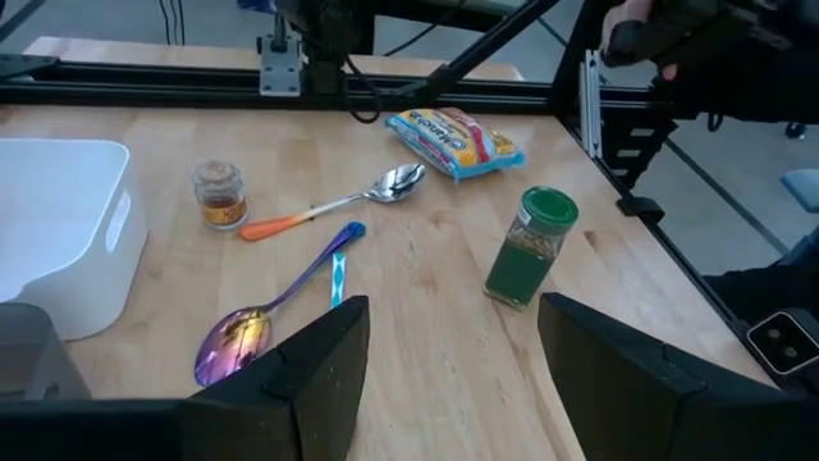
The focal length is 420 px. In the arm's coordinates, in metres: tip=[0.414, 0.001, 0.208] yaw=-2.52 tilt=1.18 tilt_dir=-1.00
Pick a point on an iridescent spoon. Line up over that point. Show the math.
Iridescent spoon: pixel (236, 343)
Going straight down, the gripper lands: below the picture
Error right in the picture ≈ -0.115 m
Error up in the picture ≈ 0.101 m
Picture right, in the arm's axes = (cos(yaw), sin(yaw)) = (cos(-2.52), sin(-2.52)) = (-0.813, -0.582)
Picture up, in the arm's axes = (-sin(yaw), cos(yaw)) = (0.582, -0.813)
Move = error right · picture right + error up · picture up = -0.115 · (-0.813, -0.582) + 0.101 · (0.582, -0.813) = (0.152, -0.015) m
Goal = tip + move = (0.414, 0.001) + (0.152, -0.015) = (0.566, -0.014) m
Distance to move = √(0.152² + (-0.015)²) = 0.153 m
Lined up to begin with (within 0.02 m)? 0.153 ≥ 0.02, so no
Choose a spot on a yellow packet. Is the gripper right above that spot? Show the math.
Yellow packet: pixel (457, 138)
Going straight down, the gripper lands: below the picture
Error right in the picture ≈ 0.060 m
Error up in the picture ≈ 0.358 m
Picture right, in the arm's axes = (cos(yaw), sin(yaw)) = (cos(-2.52), sin(-2.52)) = (-0.813, -0.582)
Picture up, in the arm's axes = (-sin(yaw), cos(yaw)) = (0.582, -0.813)
Move = error right · picture right + error up · picture up = 0.060 · (-0.813, -0.582) + 0.358 · (0.582, -0.813) = (0.160, -0.326) m
Goal = tip + move = (0.414, 0.001) + (0.160, -0.326) = (0.574, -0.325) m
Distance to move = √(0.160² + (-0.326)²) = 0.363 m
Lined up (within 0.02 m)? 0.363 ≥ 0.02, so no
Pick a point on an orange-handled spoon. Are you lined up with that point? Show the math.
Orange-handled spoon: pixel (341, 204)
Going straight down, the gripper lands: below the picture
Error right in the picture ≈ -0.061 m
Error up in the picture ≈ 0.271 m
Picture right, in the arm's axes = (cos(yaw), sin(yaw)) = (cos(-2.52), sin(-2.52)) = (-0.813, -0.582)
Picture up, in the arm's axes = (-sin(yaw), cos(yaw)) = (0.582, -0.813)
Move = error right · picture right + error up · picture up = -0.061 · (-0.813, -0.582) + 0.271 · (0.582, -0.813) = (0.207, -0.185) m
Goal = tip + move = (0.414, 0.001) + (0.207, -0.185) = (0.621, -0.184) m
Distance to move = √(0.207² + (-0.185)²) = 0.278 m
Lined up (within 0.02 m)? 0.278 ≥ 0.02, so no
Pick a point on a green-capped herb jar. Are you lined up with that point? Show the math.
Green-capped herb jar: pixel (531, 246)
Going straight down, the gripper lands: below the picture
Error right in the picture ≈ 0.100 m
Error up in the picture ≈ 0.165 m
Picture right, in the arm's axes = (cos(yaw), sin(yaw)) = (cos(-2.52), sin(-2.52)) = (-0.813, -0.582)
Picture up, in the arm's axes = (-sin(yaw), cos(yaw)) = (0.582, -0.813)
Move = error right · picture right + error up · picture up = 0.100 · (-0.813, -0.582) + 0.165 · (0.582, -0.813) = (0.015, -0.192) m
Goal = tip + move = (0.414, 0.001) + (0.015, -0.192) = (0.429, -0.191) m
Distance to move = √(0.015² + (-0.192)²) = 0.193 m
Lined up (within 0.02 m)? 0.193 ≥ 0.02, so no
